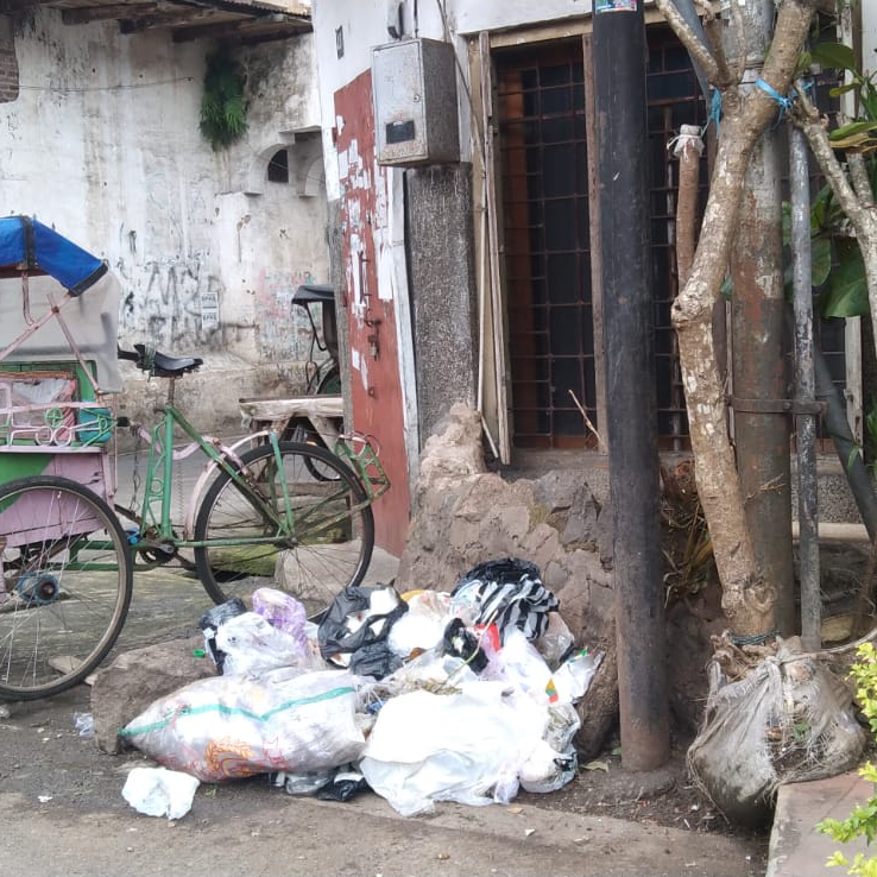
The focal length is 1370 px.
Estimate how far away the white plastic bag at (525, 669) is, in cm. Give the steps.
Edges: (489, 625), (555, 701)
Physical size: about 34.2 cm
Size in pixels = sqrt((555 - 489)^2 + (701 - 625)^2) = 101 px
Depth = focal length * physical size / size in pixels = 1370 * 34.2 / 101 = 463.9 cm
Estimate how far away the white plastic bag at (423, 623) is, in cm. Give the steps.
Edges: (419, 589), (419, 656)
Physical size: about 23.5 cm
Size in pixels = 656 - 589 = 67 px
Depth = focal length * physical size / size in pixels = 1370 * 23.5 / 67 = 480.5 cm
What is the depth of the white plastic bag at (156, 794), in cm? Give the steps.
Edges: (122, 785), (193, 803)
Physical size: about 22.9 cm
Size in pixels = sqrt((193 - 122)^2 + (803 - 785)^2) = 73 px
Depth = focal length * physical size / size in pixels = 1370 * 22.9 / 73 = 429.8 cm
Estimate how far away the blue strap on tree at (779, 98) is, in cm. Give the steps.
Edges: (754, 86), (809, 86)
Physical size: about 15.6 cm
Size in pixels = 809 - 754 = 55 px
Depth = focal length * physical size / size in pixels = 1370 * 15.6 / 55 = 388.6 cm
